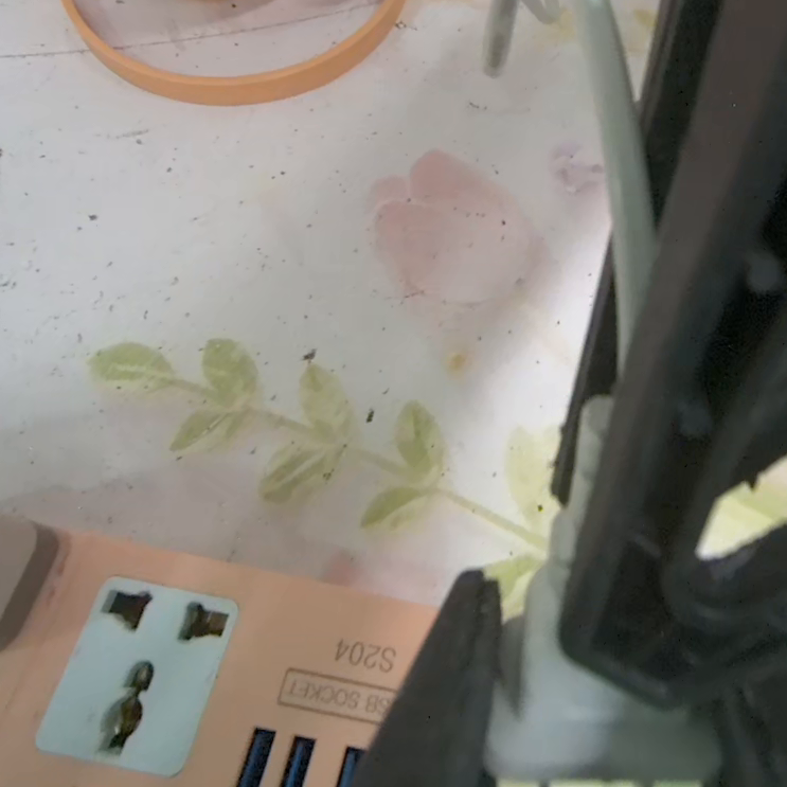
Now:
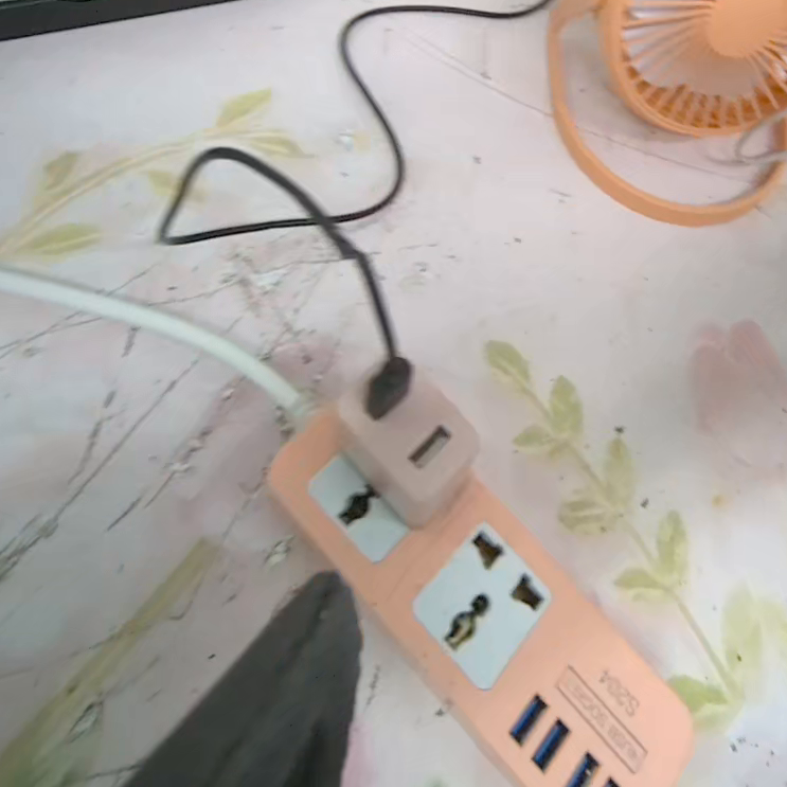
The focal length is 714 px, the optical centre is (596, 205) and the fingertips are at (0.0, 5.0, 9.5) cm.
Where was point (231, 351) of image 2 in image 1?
out of view
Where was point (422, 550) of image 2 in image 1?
[24, 669]
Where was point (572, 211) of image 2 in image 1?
[156, 146]
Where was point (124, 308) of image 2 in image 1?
out of view
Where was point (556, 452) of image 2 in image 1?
[236, 427]
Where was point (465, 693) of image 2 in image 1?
out of view
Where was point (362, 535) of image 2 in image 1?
out of view
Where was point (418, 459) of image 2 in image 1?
out of view
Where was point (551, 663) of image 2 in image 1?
[264, 681]
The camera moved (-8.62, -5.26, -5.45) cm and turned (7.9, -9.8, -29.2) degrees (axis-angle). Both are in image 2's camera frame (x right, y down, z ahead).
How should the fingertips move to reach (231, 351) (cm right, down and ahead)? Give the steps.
Same point in image 1: out of view, so can't triangulate
Estimated depth ≈ 26.7 cm
Right of the camera ≈ -13.6 cm
Down from the camera ≈ 5.1 cm
From the fingertips = (right, down, depth) - fingertips = (-13.6, 5.1, 26.7) - (0.0, 5.0, 9.5) = (-13.6, 0.1, 17.2) cm
Would the fingertips close on that exact spot? no
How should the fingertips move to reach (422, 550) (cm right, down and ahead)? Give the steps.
Same point in image 1: (24, 669)
Lens distortion: small
Without the rotation = (24, 669) rotated by (-7.9, 9.8, 29.2) degrees = (11, 441)
Shift in x = 11 - 422 = -411 px
Pixels from centre = 11 - 596 = -585 px
Depth = (focal length · move right - pixels from centre · move ahead) / shift = (714 · (-8.62) - (-585) · (-5.45)) / (-411) = (-6154.68 - 3188.25) / (-411) = -9342.93 / (-411) = 22.7 cm
Right of the camera ≈ -5.5 cm
Down from the camera ≈ 10.3 cm
From the fingertips = (right, down, depth) - fingertips = (-5.5, 10.3, 22.7) - (0.0, 5.0, 9.5) = (-5.5, 5.3, 13.2) cm
Would the fingertips close on that exact spot? no
